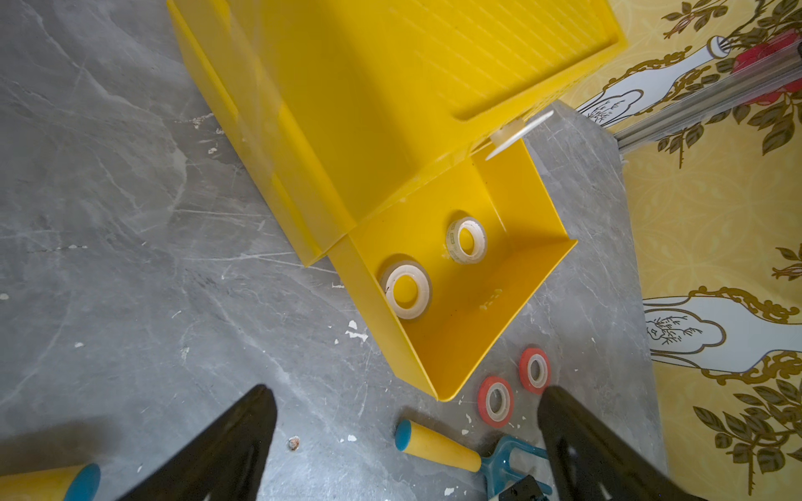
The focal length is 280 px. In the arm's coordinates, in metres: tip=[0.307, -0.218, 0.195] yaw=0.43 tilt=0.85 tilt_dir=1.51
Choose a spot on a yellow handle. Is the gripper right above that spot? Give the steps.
Yellow handle: at (421, 442)
Where the gripper would land: (305, 351)
Gap right in the picture ≈ 0.110 m
Gap up in the picture ≈ -0.081 m
Picture right, in the arm's axes = (cos(yaw), sin(yaw)) = (cos(0.43), sin(0.43)) = (0.909, 0.417)
Picture up, in the arm's axes = (-sin(yaw), cos(yaw)) = (-0.417, 0.909)
Move = gap right × picture right + gap up × picture up = 0.110 × (0.909, 0.417) + (-0.081) × (-0.417, 0.909) = (0.134, -0.028) m
Goal = tip + move = (0.307, -0.218) + (0.134, -0.028) = (0.441, -0.246) m
Distance to move = √(0.134² + (-0.028)²) = 0.137 m
Lined up (within 0.02 m)? 0.137 ≥ 0.02, so no
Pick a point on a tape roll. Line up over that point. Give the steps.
Tape roll: at (466, 223)
Where the gripper would land: (305, 351)
Gap right in the picture ≈ 0.124 m
Gap up in the picture ≈ 0.109 m
Picture right, in the arm's axes = (cos(yaw), sin(yaw)) = (cos(0.43), sin(0.43)) = (0.909, 0.417)
Picture up, in the arm's axes = (-sin(yaw), cos(yaw)) = (-0.417, 0.909)
Move = gap right × picture right + gap up × picture up = 0.124 × (0.909, 0.417) + 0.109 × (-0.417, 0.909) = (0.067, 0.151) m
Goal = tip + move = (0.307, -0.218) + (0.067, 0.151) = (0.374, -0.067) m
Distance to move = √(0.067² + 0.151²) = 0.165 m
Lined up before moving (within 0.02 m)? 0.165 ≥ 0.02, so no
